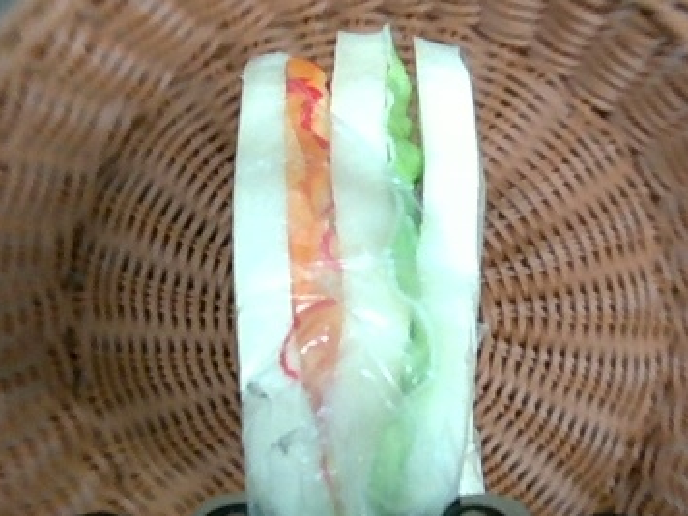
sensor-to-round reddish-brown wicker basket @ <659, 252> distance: 256 millimeters
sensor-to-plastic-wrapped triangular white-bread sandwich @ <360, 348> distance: 123 millimeters
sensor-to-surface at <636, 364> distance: 261 millimeters
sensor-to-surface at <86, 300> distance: 277 millimeters
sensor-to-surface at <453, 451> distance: 121 millimeters
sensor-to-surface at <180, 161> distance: 266 millimeters
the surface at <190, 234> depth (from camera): 269 millimeters
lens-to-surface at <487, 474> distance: 270 millimeters
